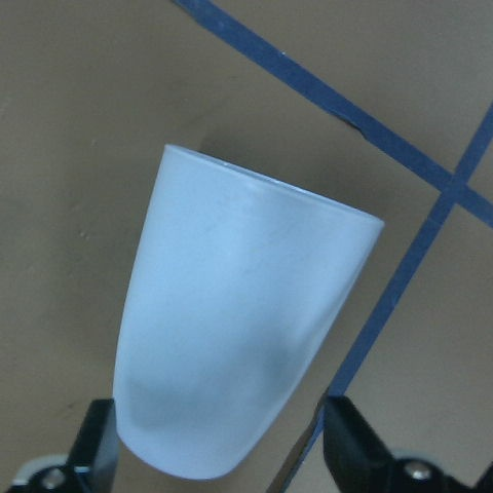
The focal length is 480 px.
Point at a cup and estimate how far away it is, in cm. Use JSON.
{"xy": [250, 261], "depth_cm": 15.4}
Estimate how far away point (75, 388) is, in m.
0.206
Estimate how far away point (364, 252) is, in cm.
17.8
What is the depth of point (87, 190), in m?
0.193
